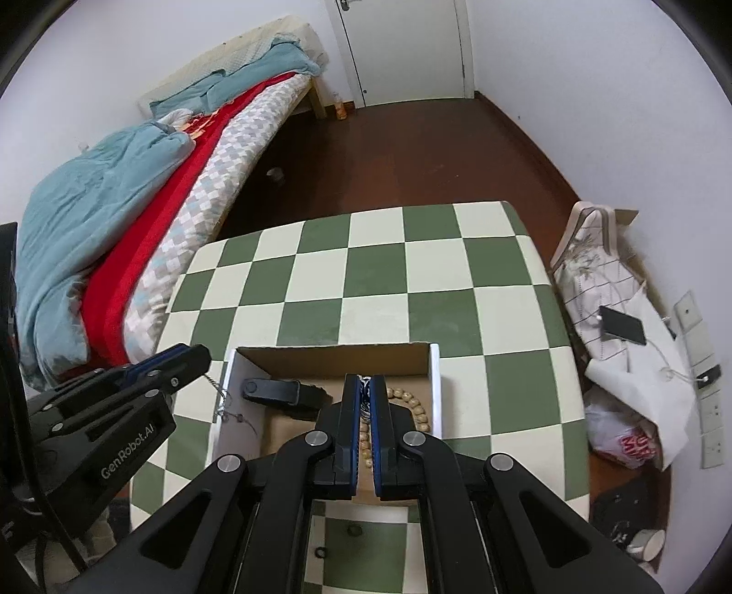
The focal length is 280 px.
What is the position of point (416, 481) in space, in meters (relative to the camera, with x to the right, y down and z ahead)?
(0.013, 0.044, 0.063)

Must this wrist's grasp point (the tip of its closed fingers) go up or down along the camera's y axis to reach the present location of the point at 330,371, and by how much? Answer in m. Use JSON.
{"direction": "down", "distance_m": 0.021}

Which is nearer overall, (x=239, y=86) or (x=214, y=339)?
(x=214, y=339)

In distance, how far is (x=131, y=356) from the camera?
37.6cm

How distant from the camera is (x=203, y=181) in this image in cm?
60.2

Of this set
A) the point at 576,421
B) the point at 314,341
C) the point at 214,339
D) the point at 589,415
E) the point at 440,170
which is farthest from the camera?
the point at 440,170

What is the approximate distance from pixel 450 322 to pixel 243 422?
0.232 metres

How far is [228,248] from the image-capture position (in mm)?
437

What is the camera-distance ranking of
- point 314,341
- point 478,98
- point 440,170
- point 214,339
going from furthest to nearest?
point 478,98 → point 440,170 → point 214,339 → point 314,341

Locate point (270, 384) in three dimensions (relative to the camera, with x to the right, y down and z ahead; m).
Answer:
(-0.084, 0.065, 0.236)

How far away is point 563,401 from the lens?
8.59 inches

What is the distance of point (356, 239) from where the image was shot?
379 millimetres

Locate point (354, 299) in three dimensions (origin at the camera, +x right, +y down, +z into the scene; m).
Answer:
(-0.012, -0.013, 0.329)

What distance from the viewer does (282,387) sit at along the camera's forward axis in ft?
0.773

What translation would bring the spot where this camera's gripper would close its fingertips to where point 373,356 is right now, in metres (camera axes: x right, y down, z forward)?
(0.006, 0.002, 0.104)

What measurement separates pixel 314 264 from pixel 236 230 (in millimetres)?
1066

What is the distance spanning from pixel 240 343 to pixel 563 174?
4.333 ft

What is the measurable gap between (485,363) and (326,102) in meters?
2.256

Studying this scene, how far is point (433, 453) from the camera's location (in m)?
0.068

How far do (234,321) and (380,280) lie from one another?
0.200m

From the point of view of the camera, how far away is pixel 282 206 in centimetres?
123.3

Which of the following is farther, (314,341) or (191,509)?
(314,341)

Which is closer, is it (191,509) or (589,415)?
(191,509)

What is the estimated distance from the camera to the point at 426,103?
166.2 cm

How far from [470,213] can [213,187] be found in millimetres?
611

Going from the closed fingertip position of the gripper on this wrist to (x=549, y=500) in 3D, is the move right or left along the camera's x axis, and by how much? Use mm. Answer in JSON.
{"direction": "right", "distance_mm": 42}

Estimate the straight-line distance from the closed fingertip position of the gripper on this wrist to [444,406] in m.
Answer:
0.149
